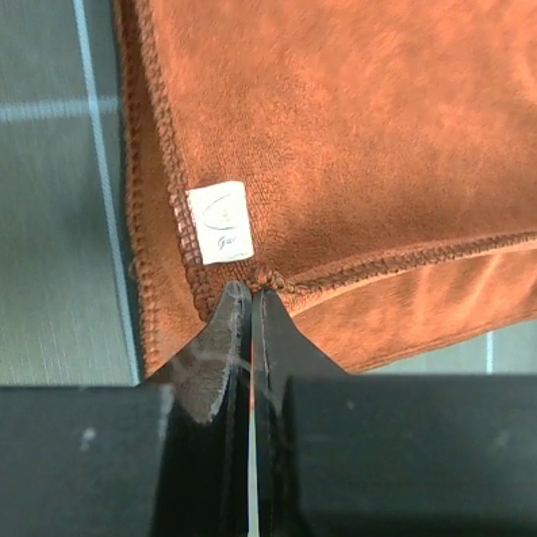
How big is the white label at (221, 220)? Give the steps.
Actual size ~ 2.7 cm
Edge pixels: (214, 185), (230, 261)
Apparent size = sqrt((230 - 214)**2 + (261 - 185)**2) = 78 px
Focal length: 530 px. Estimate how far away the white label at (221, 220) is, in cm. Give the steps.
Distance from the camera = focal length * actual size / apparent size = 530 * 2.7 / 78 = 18.3 cm
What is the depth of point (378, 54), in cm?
23.1
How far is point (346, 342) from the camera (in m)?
0.248
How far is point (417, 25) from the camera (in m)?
0.242
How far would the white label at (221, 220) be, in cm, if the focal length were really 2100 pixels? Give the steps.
Distance from the camera = focal length * actual size / apparent size = 2100 * 2.7 / 78 = 72.7 cm
